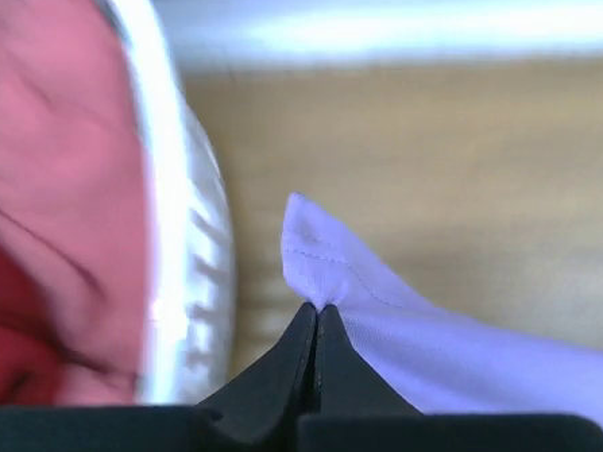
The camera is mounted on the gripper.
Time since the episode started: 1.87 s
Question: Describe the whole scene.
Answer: A dark gripper at the bottom of the view is at the edge of a light purple cloth with visible stitching. To the left is a white container with slotted sides holding red and pinkish fabric. The surface behind them is brownish, with a pale band across the top.

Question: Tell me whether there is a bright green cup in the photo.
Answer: No, there is no bright green cup in the photo.

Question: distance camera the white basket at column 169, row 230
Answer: 18.7 cm

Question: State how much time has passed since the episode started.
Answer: 1.87 s have passed since the episode started.

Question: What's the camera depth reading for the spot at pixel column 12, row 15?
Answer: 26.0 cm

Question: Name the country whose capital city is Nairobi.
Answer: Nairobi is the capital city of Kenya.

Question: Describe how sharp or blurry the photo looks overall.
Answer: The photo is soft and blurry overall, especially toward the left side and the background.

